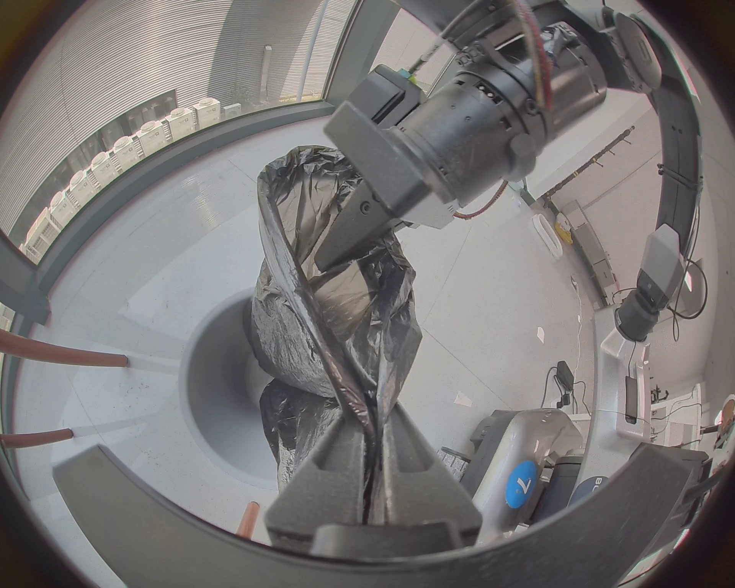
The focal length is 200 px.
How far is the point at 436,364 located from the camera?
21.34 inches

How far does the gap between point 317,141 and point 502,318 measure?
1.093 metres

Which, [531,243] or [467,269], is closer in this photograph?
[467,269]

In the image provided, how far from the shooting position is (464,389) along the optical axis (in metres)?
0.542

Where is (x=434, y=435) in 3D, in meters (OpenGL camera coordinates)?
(0.185, -0.380, -0.456)

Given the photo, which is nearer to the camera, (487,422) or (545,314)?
(487,422)

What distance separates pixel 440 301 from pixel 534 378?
2.060 feet

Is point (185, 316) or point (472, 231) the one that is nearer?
point (185, 316)

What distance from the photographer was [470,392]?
545 mm

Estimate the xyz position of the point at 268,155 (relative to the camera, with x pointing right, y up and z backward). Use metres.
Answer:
(-0.365, 0.523, -0.609)

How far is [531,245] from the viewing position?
118.7 centimetres

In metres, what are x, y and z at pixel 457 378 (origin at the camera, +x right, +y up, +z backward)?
(0.278, -0.255, -0.548)

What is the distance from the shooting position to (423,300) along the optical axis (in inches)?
24.26

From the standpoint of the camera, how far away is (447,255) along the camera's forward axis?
740mm

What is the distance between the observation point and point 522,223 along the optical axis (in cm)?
126.9

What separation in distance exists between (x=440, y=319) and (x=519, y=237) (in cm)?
106.8

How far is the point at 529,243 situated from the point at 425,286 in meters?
1.192

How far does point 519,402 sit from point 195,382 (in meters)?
0.973

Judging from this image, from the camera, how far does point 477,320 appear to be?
0.670 meters

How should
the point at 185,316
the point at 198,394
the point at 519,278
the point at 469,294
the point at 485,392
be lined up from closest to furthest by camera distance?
the point at 198,394, the point at 185,316, the point at 485,392, the point at 469,294, the point at 519,278

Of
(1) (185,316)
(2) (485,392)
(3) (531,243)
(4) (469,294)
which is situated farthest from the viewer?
(3) (531,243)

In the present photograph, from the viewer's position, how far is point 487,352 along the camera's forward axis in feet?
2.068

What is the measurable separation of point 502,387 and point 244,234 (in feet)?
3.207
